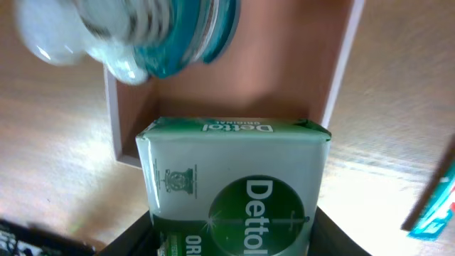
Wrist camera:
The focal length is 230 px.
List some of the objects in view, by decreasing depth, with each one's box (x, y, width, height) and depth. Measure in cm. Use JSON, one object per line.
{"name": "teal toothpaste packet", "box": [409, 162, 46, 79], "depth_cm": 25.8}
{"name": "open cardboard box", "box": [105, 0, 259, 168], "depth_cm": 25.3}

